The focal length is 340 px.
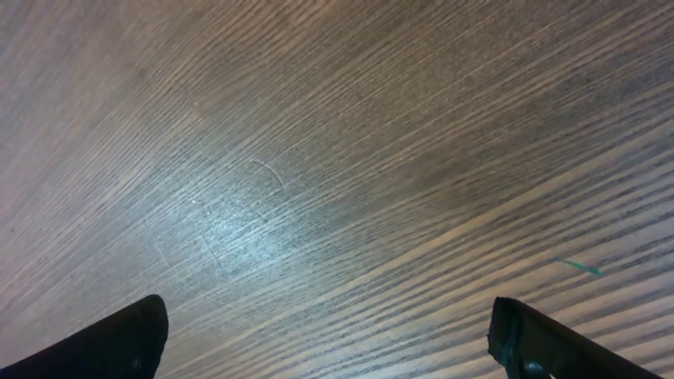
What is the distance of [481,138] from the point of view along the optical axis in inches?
5.85

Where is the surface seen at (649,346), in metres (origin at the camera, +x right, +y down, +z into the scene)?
(0.126, 0.063, 0.136)

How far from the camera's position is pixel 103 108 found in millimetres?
229

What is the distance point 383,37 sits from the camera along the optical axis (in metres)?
0.158

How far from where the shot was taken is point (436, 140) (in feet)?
0.509

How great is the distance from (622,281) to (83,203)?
0.320m

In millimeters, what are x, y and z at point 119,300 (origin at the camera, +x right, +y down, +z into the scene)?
(-155, 81, 245)

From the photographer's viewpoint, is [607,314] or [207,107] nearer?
[607,314]

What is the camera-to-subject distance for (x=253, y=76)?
0.607ft

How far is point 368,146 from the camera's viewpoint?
0.167m

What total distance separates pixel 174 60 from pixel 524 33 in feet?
0.610

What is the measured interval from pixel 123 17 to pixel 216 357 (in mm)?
225

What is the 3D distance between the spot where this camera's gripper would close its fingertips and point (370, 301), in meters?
0.086

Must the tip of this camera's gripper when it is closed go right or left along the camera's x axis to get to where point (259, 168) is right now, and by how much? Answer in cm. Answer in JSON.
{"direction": "left", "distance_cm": 4.1}

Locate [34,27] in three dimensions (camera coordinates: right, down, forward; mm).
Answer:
(-216, -116, 245)

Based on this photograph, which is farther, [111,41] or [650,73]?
[111,41]

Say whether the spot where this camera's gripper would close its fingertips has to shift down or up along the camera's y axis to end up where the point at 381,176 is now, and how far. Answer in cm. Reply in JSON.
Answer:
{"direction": "up", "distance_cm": 4.1}

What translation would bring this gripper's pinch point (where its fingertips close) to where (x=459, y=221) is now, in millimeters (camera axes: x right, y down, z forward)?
(58, -20, 61)

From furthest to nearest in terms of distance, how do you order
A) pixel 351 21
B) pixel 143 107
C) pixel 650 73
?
1. pixel 143 107
2. pixel 351 21
3. pixel 650 73

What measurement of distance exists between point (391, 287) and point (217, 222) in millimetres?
109

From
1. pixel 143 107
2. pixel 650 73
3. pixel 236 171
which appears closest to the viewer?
pixel 650 73

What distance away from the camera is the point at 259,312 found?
0.202m

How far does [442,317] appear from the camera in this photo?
0.536ft

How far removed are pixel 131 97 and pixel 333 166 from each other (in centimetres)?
14.6

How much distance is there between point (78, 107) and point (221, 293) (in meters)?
0.166

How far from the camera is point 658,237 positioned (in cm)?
13.0

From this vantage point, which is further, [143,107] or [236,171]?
[143,107]
